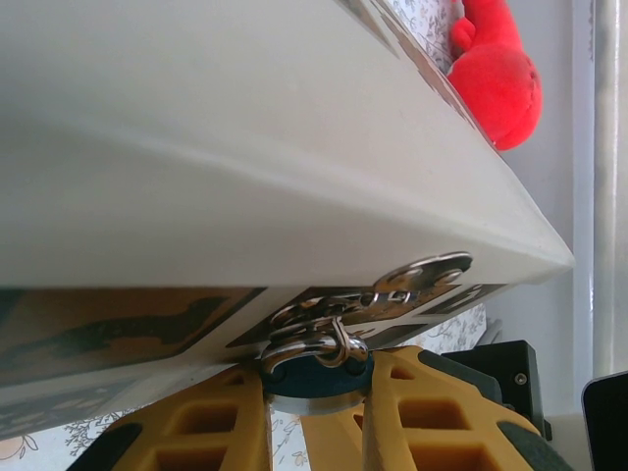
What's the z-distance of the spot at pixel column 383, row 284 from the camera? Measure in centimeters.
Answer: 7 centimeters
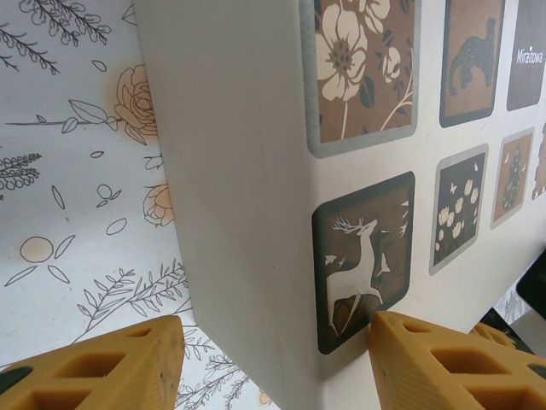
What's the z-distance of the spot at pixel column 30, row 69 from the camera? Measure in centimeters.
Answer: 10 centimeters
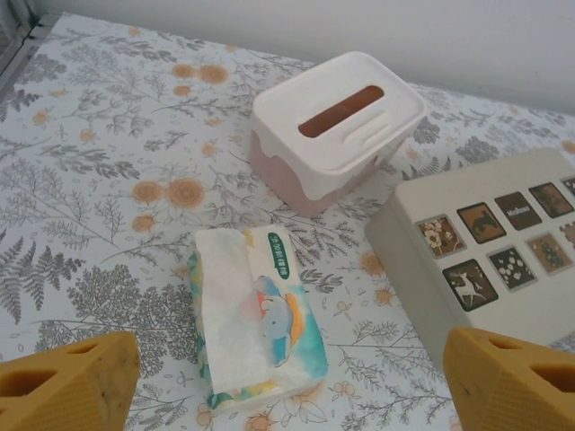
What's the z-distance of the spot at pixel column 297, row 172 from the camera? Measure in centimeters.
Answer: 35 centimeters
